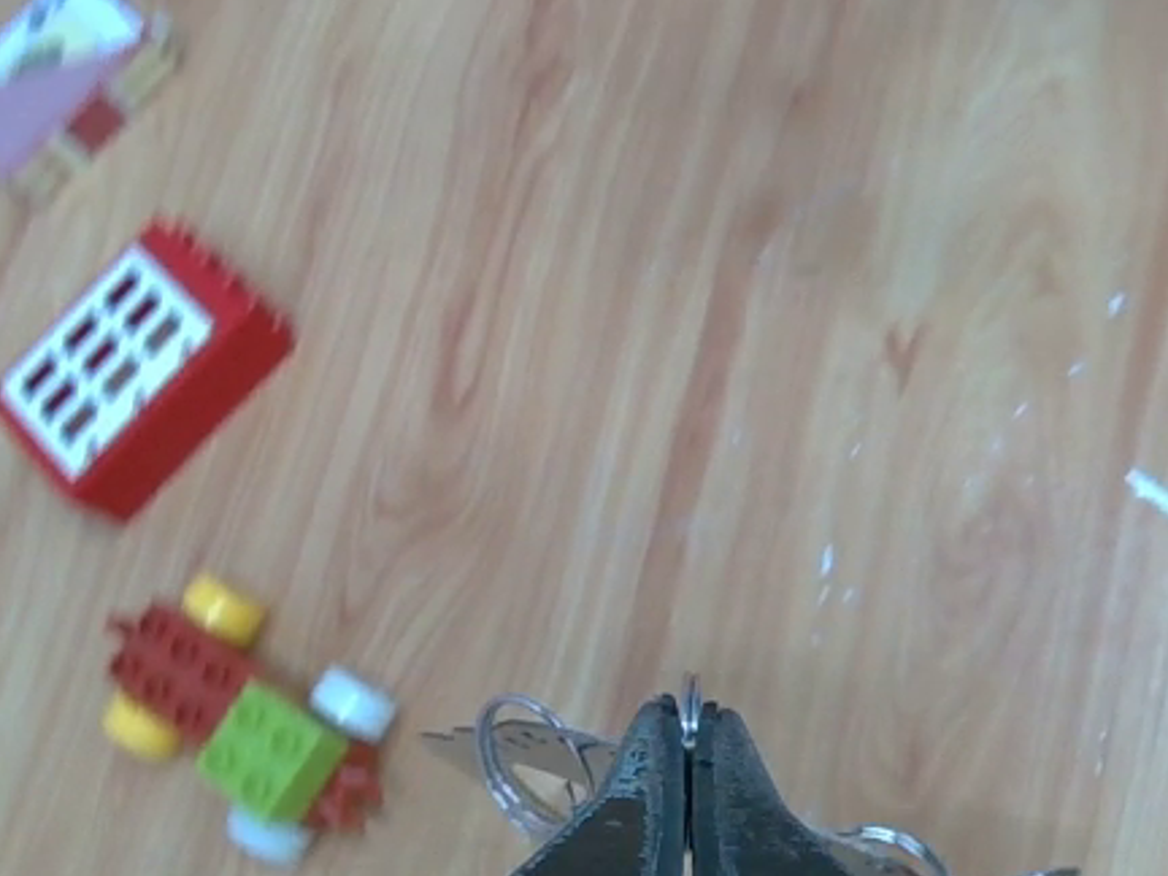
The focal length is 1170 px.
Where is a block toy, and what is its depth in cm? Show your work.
Location: (160, 352)
Opposite edges: (44, 471), (233, 274)
Span in pixels = sqrt((233 - 44)**2 + (471 - 274)**2) = 273 px
True span ~ 9.8 cm
Distance = focal length * true span / span in pixels = 1170 * 9.8 / 273 = 42.0 cm
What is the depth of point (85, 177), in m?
0.495
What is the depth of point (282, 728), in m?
0.354
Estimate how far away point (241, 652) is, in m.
0.399
